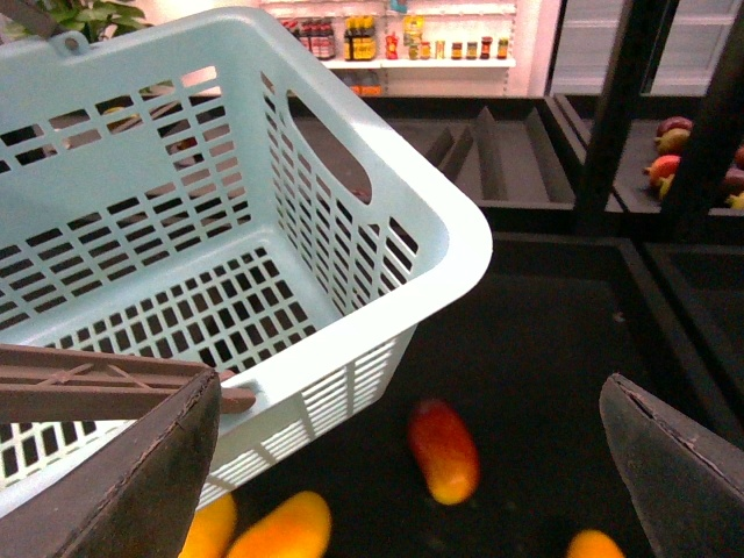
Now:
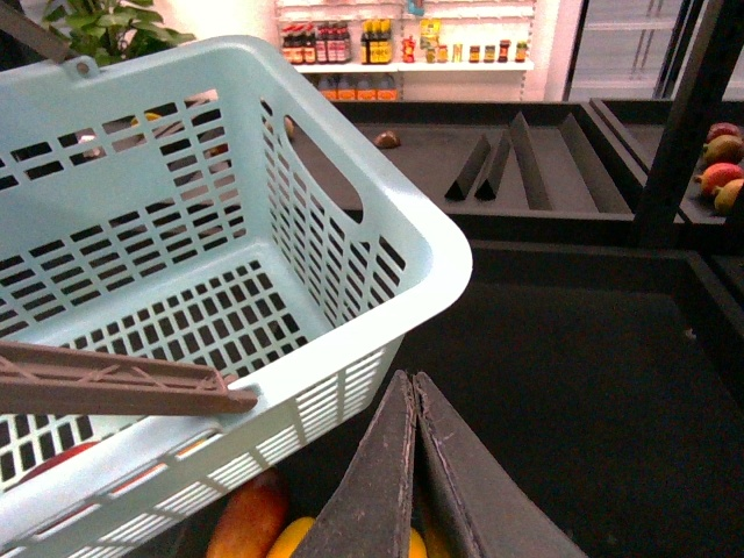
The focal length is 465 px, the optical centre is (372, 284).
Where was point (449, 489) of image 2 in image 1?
on the gripper
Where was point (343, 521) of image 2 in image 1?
on the gripper
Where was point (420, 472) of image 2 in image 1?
on the gripper
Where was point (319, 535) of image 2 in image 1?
on the gripper
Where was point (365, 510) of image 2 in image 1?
on the gripper
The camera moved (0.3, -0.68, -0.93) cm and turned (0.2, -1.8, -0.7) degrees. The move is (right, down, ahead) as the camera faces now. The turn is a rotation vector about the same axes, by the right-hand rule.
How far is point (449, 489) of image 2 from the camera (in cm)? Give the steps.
Match in image 1: it moves with the camera, so can't triangulate
Depth by eye: about 6.9 cm
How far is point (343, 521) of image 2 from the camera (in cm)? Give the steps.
Match in image 1: it moves with the camera, so can't triangulate
Depth by eye: about 6.1 cm
